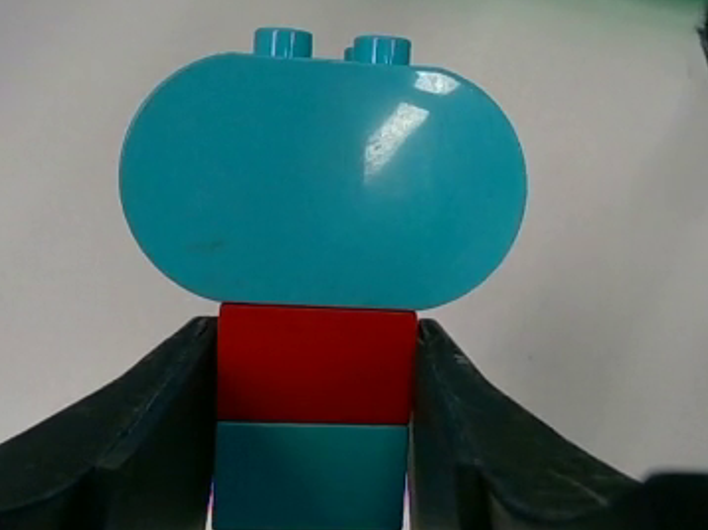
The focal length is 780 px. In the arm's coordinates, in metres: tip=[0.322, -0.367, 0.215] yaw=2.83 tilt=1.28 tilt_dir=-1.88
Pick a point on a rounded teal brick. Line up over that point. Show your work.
Rounded teal brick: pixel (323, 178)
Where the gripper would land: (308, 337)
Gap right in the picture ≈ 0.003 m
Gap up in the picture ≈ 0.014 m
Picture right, in the arm's axes = (cos(yaw), sin(yaw)) = (cos(2.83), sin(2.83)) = (-0.952, 0.307)
Picture up, in the arm's axes = (-sin(yaw), cos(yaw)) = (-0.307, -0.952)
Move = gap right * picture right + gap up * picture up = 0.003 * (-0.952, 0.307) + 0.014 * (-0.307, -0.952) = (-0.007, -0.012) m
New position = tip + move = (0.322, -0.367) + (-0.007, -0.012) = (0.315, -0.379) m
Length of the move = sqrt((-0.007)^2 + (-0.012)^2) = 0.014 m
Already lined up (within 0.02 m)? 0.014 < 0.02, so yes
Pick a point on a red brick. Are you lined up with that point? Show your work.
Red brick: pixel (315, 362)
Where the gripper would land: (308, 337)
Gap right in the picture ≈ 0.001 m
Gap up in the picture ≈ -0.011 m
Picture right, in the arm's axes = (cos(yaw), sin(yaw)) = (cos(2.83), sin(2.83)) = (-0.952, 0.307)
Picture up, in the arm's axes = (-sin(yaw), cos(yaw)) = (-0.307, -0.952)
Move = gap right * picture right + gap up * picture up = 0.001 * (-0.952, 0.307) + (-0.011) * (-0.307, -0.952) = (0.002, 0.011) m
New position = tip + move = (0.322, -0.367) + (0.002, 0.011) = (0.324, -0.356) m
Length of the move = sqrt(0.002^2 + 0.011^2) = 0.011 m
Lined up (within 0.02 m)? 0.011 < 0.02, so yes
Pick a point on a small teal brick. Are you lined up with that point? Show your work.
Small teal brick: pixel (309, 479)
Where the gripper would land: (308, 337)
Gap right in the picture ≈ 0.001 m
Gap up in the picture ≈ -0.028 m
Picture right, in the arm's axes = (cos(yaw), sin(yaw)) = (cos(2.83), sin(2.83)) = (-0.952, 0.307)
Picture up, in the arm's axes = (-sin(yaw), cos(yaw)) = (-0.307, -0.952)
Move = gap right * picture right + gap up * picture up = 0.001 * (-0.952, 0.307) + (-0.028) * (-0.307, -0.952) = (0.008, 0.027) m
New position = tip + move = (0.322, -0.367) + (0.008, 0.027) = (0.330, -0.340) m
Length of the move = sqrt(0.008^2 + 0.027^2) = 0.028 m
Lined up (within 0.02 m)? 0.028 >= 0.02, so no
